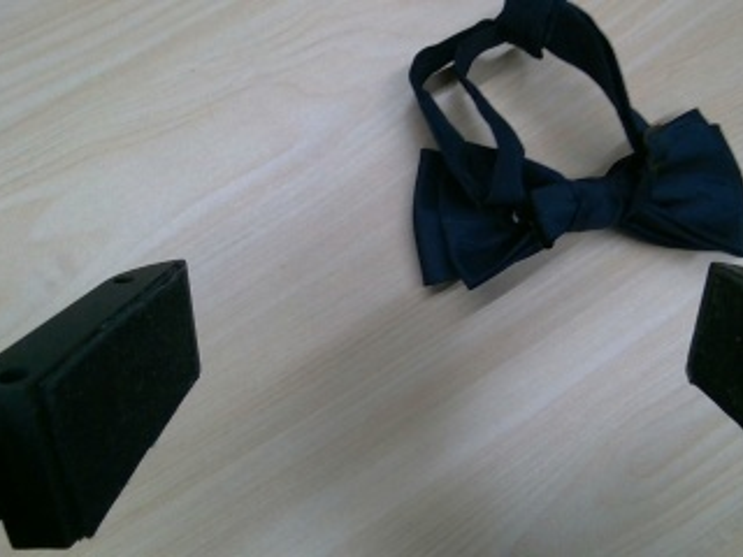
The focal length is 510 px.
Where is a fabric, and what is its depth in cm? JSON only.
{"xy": [500, 205], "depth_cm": 15.8}
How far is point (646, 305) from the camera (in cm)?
17.6
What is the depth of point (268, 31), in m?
0.185
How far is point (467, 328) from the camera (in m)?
0.173
